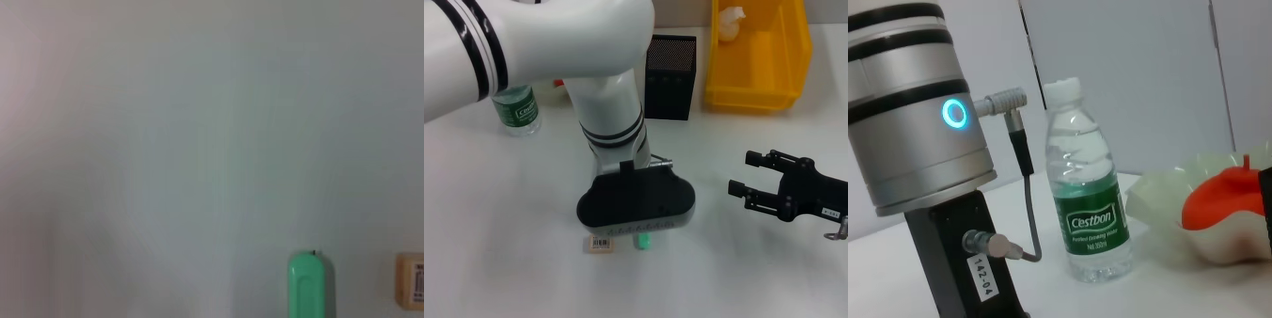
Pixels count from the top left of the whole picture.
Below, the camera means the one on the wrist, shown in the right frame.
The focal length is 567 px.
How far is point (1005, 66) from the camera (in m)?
0.938
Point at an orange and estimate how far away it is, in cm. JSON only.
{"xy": [1224, 198], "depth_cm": 47.9}
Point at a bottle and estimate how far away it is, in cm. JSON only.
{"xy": [1085, 209], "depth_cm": 48.4}
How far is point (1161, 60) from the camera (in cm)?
71.6
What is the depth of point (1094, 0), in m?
0.786
